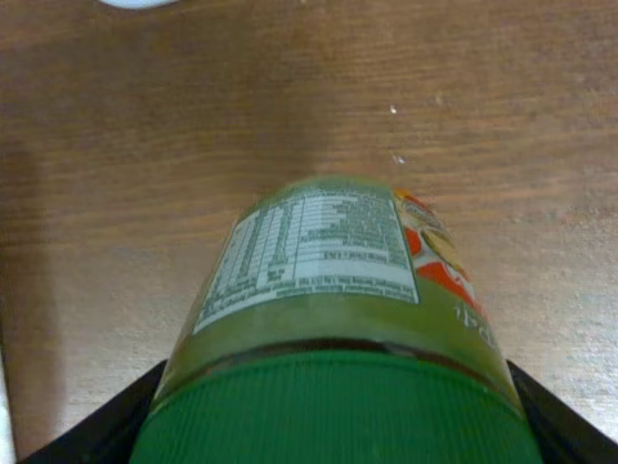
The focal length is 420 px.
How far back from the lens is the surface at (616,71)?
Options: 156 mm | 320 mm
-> 156 mm
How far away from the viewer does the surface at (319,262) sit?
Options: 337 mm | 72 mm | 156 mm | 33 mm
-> 72 mm
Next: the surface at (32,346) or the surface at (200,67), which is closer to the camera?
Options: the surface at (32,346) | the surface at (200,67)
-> the surface at (200,67)
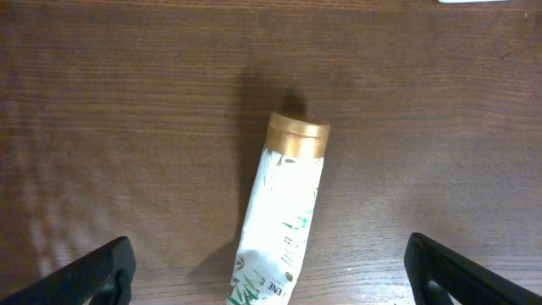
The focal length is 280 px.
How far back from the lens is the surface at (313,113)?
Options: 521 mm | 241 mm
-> 241 mm
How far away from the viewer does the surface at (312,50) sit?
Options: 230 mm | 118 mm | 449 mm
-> 230 mm
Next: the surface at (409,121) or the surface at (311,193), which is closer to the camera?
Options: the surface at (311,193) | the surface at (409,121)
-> the surface at (311,193)
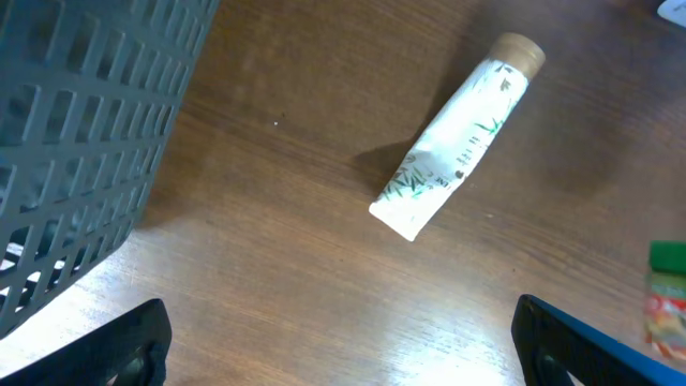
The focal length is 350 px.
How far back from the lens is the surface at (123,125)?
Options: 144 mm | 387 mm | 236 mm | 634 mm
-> 236 mm
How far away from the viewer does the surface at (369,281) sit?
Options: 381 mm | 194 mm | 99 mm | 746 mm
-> 381 mm
